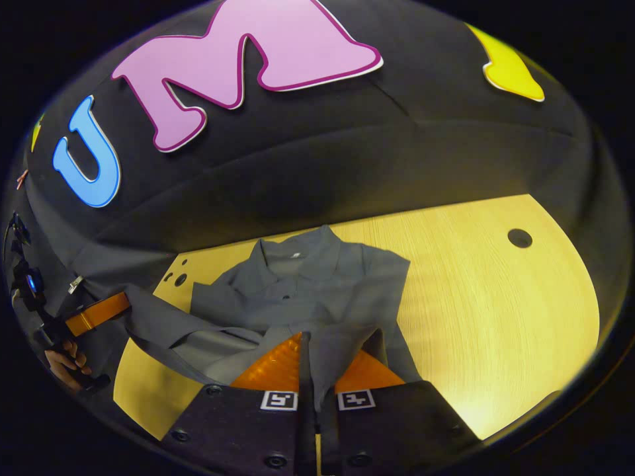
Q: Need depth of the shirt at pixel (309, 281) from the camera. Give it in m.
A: About 0.367 m.
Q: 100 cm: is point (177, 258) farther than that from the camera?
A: nope
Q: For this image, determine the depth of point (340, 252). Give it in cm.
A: That's 39.9 cm.
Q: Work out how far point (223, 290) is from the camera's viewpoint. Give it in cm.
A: I'd say 38.8 cm.
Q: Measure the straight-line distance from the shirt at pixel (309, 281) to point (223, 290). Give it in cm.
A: Straight line: 17.8 cm.
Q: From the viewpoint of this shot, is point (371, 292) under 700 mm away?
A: yep
